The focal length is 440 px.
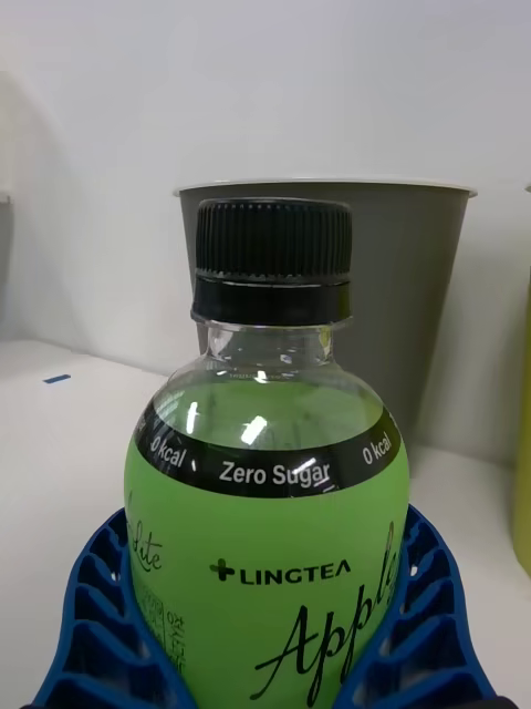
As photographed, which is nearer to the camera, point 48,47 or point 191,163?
point 191,163

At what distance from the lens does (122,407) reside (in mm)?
515

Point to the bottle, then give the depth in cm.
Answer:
(267, 532), 8.1 cm

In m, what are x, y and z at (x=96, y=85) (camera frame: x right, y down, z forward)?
(-0.206, -0.332, 0.529)

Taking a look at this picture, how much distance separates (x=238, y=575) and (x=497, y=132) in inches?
14.22

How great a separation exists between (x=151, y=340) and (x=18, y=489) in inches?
11.68

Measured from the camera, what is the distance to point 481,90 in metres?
0.316

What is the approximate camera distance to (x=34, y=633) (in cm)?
22.7

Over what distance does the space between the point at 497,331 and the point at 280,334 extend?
33.1 centimetres

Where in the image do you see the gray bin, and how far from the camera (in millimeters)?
(420, 310), 261 millimeters

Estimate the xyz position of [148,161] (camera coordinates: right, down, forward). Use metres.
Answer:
(-0.138, -0.233, 0.517)

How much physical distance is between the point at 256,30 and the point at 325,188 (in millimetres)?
288

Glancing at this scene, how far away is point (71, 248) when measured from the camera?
0.660 metres

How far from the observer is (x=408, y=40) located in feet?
1.087

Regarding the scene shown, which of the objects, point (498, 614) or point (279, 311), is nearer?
point (279, 311)

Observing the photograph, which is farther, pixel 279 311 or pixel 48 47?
pixel 48 47

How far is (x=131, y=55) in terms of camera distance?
1.590 ft

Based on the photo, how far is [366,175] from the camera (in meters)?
0.379

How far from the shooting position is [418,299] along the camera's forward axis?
0.838ft
